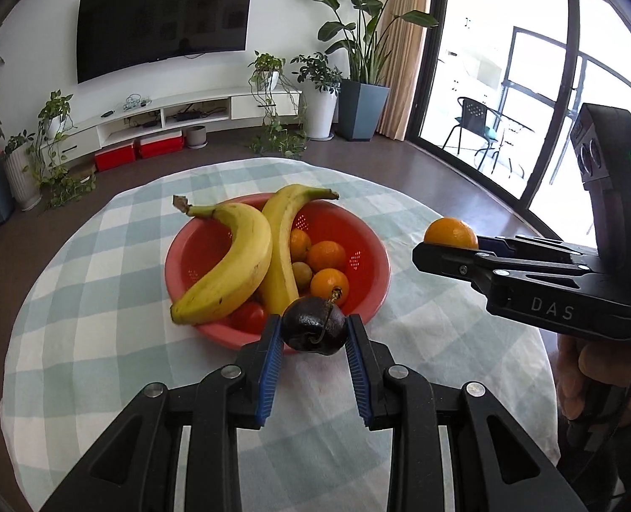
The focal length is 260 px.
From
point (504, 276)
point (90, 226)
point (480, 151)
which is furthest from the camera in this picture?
point (480, 151)

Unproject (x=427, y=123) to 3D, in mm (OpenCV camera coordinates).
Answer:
(1228, -1447, 2395)

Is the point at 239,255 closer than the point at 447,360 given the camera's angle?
Yes

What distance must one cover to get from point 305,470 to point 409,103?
2.782 meters

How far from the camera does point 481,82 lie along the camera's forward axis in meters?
2.170

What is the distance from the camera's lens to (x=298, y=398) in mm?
183

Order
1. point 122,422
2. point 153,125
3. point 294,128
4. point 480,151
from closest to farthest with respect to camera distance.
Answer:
point 122,422 → point 153,125 → point 294,128 → point 480,151

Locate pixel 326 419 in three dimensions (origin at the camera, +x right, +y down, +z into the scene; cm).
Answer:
(0.9, 12.6, 17.3)

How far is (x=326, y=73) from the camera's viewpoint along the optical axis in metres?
1.678

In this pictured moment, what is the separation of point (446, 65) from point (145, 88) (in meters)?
2.940

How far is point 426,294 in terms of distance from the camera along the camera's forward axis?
277 millimetres

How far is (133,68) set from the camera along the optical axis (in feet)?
3.876

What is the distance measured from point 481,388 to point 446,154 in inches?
105.60

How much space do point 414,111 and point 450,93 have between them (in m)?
0.505

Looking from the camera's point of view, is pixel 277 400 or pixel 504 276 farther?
pixel 277 400

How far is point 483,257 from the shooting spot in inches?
4.64

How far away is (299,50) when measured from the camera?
1672 mm

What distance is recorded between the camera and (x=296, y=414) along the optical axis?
6.83 inches

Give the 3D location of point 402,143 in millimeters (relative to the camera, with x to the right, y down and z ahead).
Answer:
(898, -1159, 2411)

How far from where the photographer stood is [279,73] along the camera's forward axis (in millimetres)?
1566

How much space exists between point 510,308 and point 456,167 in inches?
100.78

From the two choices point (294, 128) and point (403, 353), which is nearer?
point (403, 353)

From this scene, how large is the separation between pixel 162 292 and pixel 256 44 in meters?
2.147
